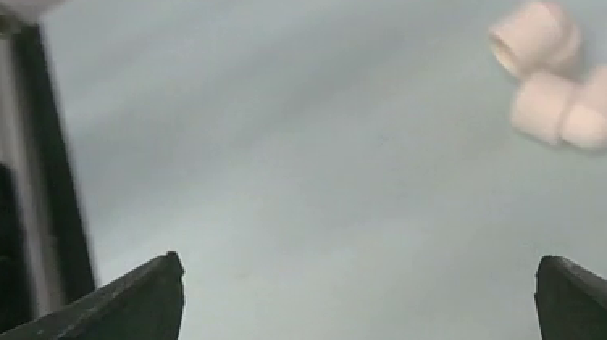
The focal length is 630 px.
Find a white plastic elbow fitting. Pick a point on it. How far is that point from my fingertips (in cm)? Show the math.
Where the fingertips would meet: pixel (358, 270), depth ≈ 14.9 cm
White plastic elbow fitting: pixel (538, 37), depth ≈ 34.2 cm
Forward = object depth − fingertip depth = 34.2 − 14.9 = 19.3 cm
Right of the fingertips ≈ 9.6 cm
Down from the fingertips ≈ -10.4 cm
Straight-line distance = √(forward² + right² + down²) = √(19.3² + 9.6² + (-10.4)²) = 23.9 cm
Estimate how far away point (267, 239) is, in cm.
39.7
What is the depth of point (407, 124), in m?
0.40
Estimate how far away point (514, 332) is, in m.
0.33
